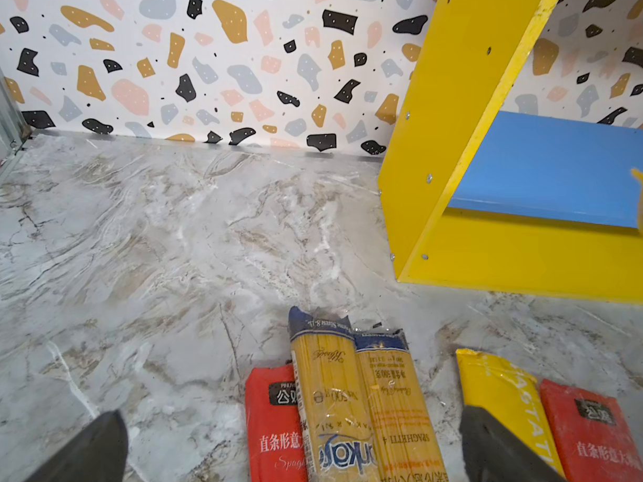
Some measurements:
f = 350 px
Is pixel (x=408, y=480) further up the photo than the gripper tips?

no

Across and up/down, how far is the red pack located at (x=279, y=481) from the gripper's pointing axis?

left 0.4 inches, down 8.3 inches

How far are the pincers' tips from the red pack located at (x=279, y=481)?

~9.5 inches

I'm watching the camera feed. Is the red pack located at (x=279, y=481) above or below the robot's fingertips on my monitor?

below

